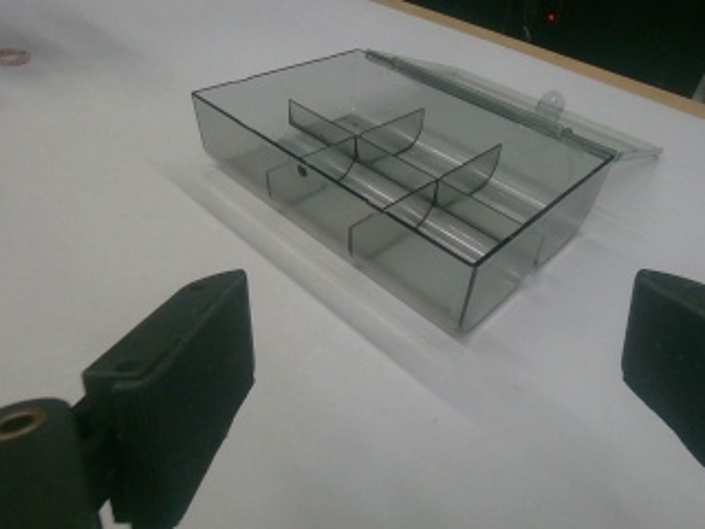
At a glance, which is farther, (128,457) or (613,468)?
(613,468)

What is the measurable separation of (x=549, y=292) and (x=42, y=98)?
351 millimetres

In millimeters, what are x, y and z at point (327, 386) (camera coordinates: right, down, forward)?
(-9, 45, 178)

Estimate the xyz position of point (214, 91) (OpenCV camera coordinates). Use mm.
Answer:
(-73, -92, 261)

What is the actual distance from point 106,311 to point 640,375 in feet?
0.629

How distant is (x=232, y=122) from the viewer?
23.8 cm

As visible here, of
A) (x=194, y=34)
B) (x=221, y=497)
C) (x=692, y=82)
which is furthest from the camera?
(x=692, y=82)

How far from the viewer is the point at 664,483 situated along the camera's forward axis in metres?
0.152

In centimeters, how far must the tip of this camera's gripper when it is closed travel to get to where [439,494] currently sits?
7.7

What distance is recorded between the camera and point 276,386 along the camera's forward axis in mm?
177

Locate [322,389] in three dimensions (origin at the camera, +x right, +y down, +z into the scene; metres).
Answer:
(-0.010, 0.046, 0.177)

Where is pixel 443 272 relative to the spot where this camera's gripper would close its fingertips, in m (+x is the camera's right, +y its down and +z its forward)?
(0.017, -0.004, 0.064)

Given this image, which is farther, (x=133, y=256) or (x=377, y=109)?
(x=377, y=109)

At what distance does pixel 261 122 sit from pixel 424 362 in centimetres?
18.5

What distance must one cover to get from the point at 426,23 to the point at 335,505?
20.72 inches

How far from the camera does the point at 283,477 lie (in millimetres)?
153

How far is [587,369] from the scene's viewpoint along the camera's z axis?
0.614 feet

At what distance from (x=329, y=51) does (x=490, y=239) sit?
0.956 ft

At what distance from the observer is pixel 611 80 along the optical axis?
1.570 ft

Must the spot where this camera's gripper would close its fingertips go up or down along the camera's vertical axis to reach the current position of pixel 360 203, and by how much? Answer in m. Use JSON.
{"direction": "up", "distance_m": 0.031}

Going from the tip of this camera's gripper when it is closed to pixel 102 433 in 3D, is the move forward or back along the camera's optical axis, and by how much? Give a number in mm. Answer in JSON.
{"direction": "back", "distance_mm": 50}

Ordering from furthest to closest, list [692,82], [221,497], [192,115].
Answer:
[692,82], [192,115], [221,497]

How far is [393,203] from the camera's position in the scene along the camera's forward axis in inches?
9.84

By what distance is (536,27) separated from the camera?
2.087m

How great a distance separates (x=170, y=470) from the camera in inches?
2.61

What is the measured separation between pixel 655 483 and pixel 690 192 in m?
0.217

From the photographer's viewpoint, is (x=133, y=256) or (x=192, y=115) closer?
(x=133, y=256)
